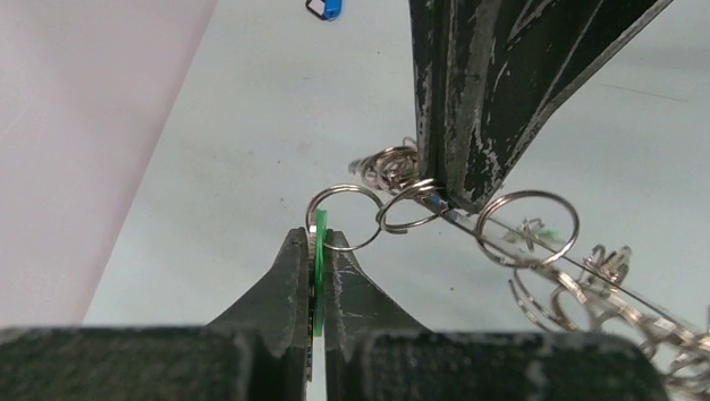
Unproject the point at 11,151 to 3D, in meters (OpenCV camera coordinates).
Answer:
(-0.419, -0.060, 0.565)

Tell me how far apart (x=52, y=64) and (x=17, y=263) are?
264 mm

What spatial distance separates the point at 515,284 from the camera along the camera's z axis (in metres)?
0.400

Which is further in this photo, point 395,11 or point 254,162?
point 254,162

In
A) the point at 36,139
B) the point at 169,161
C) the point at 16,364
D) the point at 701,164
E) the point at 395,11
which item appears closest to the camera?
the point at 16,364

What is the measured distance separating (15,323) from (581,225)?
697 mm

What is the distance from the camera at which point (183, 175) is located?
2.152 ft

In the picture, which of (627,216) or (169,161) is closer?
(627,216)

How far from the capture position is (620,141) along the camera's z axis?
1.262ft

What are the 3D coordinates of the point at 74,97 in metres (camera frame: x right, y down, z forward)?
(-0.363, -0.133, 0.602)

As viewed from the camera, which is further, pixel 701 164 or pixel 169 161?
pixel 169 161

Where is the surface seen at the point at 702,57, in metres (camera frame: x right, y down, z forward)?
(0.256, -0.106, 0.368)

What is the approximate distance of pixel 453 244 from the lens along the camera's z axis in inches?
17.19

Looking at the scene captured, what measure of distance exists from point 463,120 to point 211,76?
63.5cm

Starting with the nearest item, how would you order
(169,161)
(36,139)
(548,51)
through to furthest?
(548,51)
(36,139)
(169,161)

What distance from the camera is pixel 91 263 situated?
693 millimetres

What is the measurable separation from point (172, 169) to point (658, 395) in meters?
0.696

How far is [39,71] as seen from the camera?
0.560 m

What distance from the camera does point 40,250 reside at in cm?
63.1

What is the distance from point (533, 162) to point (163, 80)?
0.528 metres

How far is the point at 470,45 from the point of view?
0.306 feet

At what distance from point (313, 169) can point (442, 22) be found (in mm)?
446

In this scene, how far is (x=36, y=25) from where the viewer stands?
0.541 meters
